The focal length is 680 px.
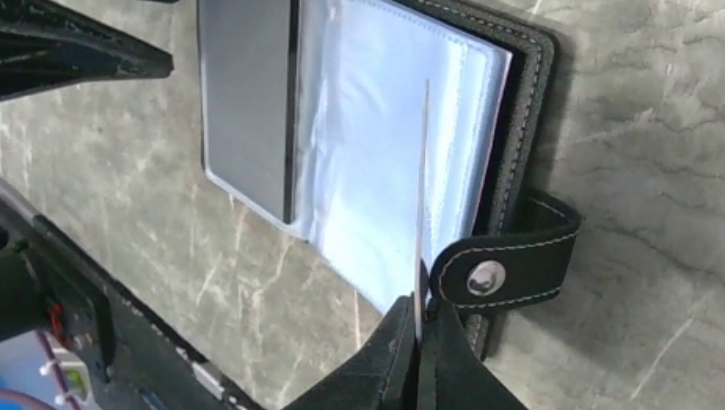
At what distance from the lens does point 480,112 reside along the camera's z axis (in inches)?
6.77

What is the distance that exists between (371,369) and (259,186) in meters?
0.17

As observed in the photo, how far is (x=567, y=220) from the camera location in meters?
0.17

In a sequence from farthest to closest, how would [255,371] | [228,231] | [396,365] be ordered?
[255,371] → [228,231] → [396,365]

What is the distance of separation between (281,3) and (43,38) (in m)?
0.08

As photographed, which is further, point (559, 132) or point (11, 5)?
point (11, 5)

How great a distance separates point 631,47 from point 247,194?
6.54 inches

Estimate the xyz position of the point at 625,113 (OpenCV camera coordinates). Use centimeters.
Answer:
(6.1, -2.1, 15.3)

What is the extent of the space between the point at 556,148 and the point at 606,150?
1.4 centimetres

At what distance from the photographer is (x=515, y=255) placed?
0.16m

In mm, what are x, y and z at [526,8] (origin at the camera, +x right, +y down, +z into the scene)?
(41, -49, 166)

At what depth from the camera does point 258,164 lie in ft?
0.85

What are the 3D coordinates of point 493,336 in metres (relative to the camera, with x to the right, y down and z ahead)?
(0.040, 0.040, 0.205)

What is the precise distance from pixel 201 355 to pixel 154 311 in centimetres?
4.8

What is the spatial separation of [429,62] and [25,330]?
434 millimetres

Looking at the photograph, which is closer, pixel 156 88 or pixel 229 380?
pixel 156 88

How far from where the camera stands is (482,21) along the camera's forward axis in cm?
17.1

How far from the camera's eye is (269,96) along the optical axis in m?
0.24

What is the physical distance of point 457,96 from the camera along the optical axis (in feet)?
0.58

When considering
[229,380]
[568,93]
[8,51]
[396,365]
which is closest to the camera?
[396,365]

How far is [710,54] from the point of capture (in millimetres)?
135

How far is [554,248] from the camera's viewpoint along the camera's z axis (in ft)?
0.54

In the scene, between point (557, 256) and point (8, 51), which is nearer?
point (557, 256)
